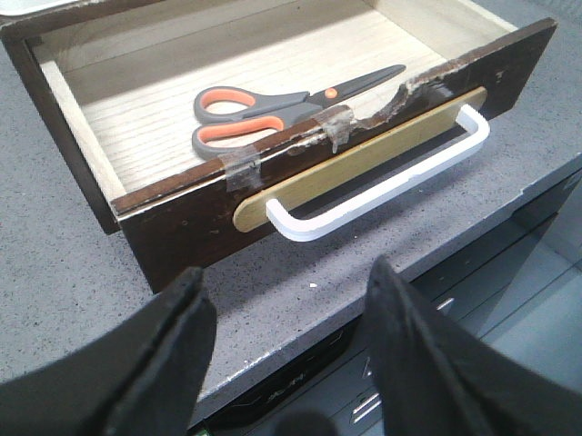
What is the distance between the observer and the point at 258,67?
1.312 ft

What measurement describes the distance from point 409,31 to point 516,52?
0.470 feet

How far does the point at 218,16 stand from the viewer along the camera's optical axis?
43.5 cm

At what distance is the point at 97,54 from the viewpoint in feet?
1.309

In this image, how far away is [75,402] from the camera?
6.2cm

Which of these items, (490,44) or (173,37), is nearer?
(490,44)

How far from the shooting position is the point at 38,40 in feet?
0.957

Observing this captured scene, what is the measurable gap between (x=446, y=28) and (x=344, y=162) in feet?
0.657

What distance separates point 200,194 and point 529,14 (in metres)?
0.663

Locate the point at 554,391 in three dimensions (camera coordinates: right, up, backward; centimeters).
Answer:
(3.9, -2.9, -6.6)

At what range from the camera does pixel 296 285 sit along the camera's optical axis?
15.32 inches

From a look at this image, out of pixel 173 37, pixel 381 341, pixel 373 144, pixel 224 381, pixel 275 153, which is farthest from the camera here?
pixel 173 37

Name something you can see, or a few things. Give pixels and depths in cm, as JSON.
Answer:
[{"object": "scissors", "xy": [291, 109], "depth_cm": 34.9}, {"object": "white handle", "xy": [386, 189], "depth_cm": 26.8}, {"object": "pulled-out drawer", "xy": [183, 213], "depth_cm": 22.8}]

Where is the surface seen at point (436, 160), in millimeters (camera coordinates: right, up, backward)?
(91, 24, -281)

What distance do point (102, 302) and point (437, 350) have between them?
359 millimetres

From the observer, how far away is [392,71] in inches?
15.31

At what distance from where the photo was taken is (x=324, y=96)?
361 millimetres
